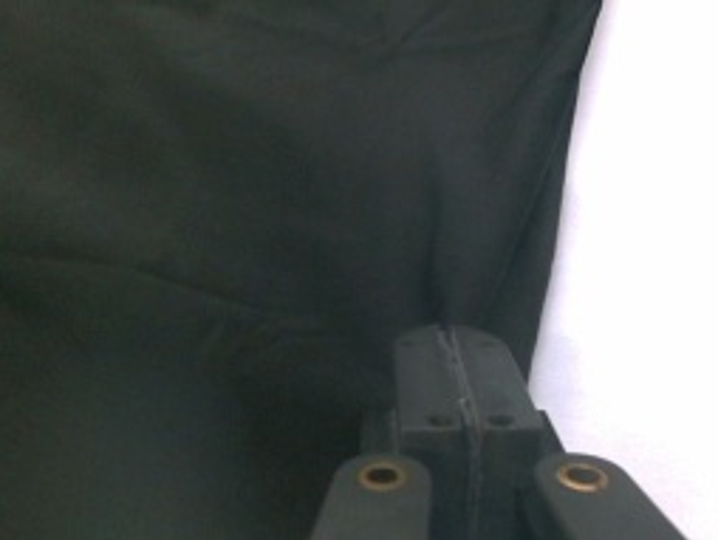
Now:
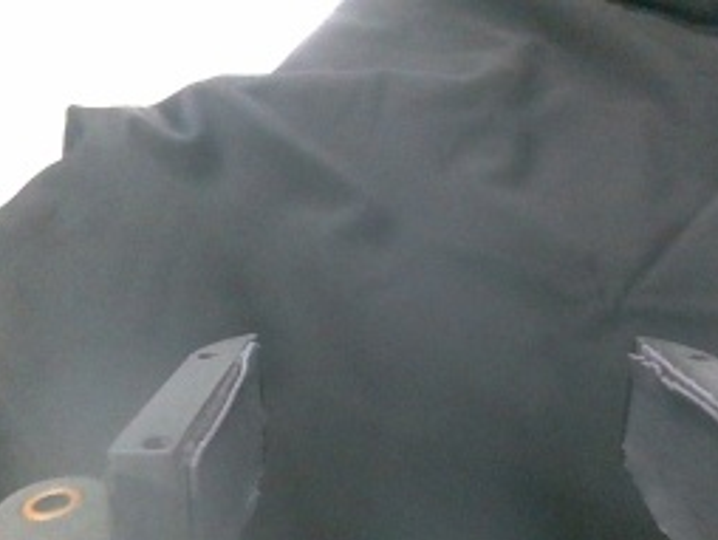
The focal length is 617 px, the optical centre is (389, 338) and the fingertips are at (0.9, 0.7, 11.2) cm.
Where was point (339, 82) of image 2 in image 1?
out of view
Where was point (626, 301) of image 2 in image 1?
[405, 43]
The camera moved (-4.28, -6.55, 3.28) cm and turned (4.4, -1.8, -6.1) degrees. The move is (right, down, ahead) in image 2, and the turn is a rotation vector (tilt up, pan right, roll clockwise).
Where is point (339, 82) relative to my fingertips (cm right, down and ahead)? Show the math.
Same point in image 1: out of view, so can't triangulate
Depth by eye ≈ 22.0 cm
Right of the camera = (x - centre x) × depth / focal length = (339 - 389) × 22.0 / 617 = -1.8 cm
Down from the camera = (y - centre y) × depth / focal length = (82 - 338) × 22.0 / 617 = -9.1 cm
From the fingertips = (right, down, depth) - fingertips = (-1.8, -9.1, 22.0) - (0.9, 0.7, 11.2) = (-2.7, -9.8, 10.8) cm
Between the fingers? no
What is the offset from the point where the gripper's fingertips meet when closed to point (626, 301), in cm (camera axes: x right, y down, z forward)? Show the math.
Same point in image 1: (405, 43)
Lens distortion: small
With the camera's turn undone = (405, 43) rotated by (-4.4, 1.8, 6.1) degrees = (451, 103)
Shift in y = 103 - 301 = -198 px
Pixels from centre = 103 - 338 = -235 px
Depth = (focal length × move down - pixels from centre × move ahead) / shift = (617 × (-6.55) - (-235) × 3.28) / (-198) = (-4041.35 - (-770.8)) / (-198) = -3270.55 / (-198) = 16.5 cm
Right of the camera = (x - centre x) × depth / focal length = (626 - 389) × 16.5 / 617 = 6.3 cm
Down from the camera = (y - centre y) × depth / focal length = (301 - 338) × 16.5 / 617 = -1.0 cm
From the fingertips = (right, down, depth) - fingertips = (6.3, -1.0, 16.5) - (0.9, 0.7, 11.2) = (5.4, -1.7, 5.3) cm
Between the fingers? no
